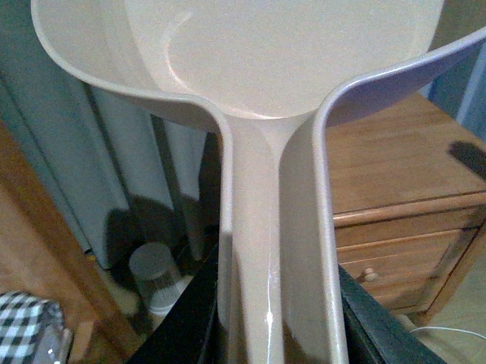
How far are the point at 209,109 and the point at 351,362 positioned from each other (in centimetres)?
7.1

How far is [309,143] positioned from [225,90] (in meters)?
0.097

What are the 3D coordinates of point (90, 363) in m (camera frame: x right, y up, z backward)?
(-0.219, -0.262, -0.455)

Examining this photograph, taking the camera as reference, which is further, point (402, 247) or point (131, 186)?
point (131, 186)

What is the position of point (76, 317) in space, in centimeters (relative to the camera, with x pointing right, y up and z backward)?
(-23.8, -19.3, -45.3)

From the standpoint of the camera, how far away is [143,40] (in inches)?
7.22

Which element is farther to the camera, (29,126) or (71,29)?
(29,126)

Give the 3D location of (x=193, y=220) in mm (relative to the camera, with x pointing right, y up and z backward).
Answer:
(-136, -108, -901)

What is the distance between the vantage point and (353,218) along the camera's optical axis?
0.497 m

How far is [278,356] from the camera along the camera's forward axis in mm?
82

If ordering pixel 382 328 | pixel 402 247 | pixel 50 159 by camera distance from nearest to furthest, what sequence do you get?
pixel 382 328 < pixel 402 247 < pixel 50 159

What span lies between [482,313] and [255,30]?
1018 millimetres

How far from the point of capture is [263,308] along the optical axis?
85 mm

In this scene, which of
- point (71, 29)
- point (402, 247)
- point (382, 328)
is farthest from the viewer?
point (402, 247)

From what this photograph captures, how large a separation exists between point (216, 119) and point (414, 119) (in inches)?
28.04

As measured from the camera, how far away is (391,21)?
6.39 inches

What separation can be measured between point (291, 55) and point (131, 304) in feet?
3.162

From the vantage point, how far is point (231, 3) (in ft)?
0.589

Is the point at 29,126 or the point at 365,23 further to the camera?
the point at 29,126

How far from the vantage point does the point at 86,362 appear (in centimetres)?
44.4

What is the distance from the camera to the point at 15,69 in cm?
60.4

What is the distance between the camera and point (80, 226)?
864mm

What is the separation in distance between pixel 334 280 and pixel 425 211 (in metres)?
0.513
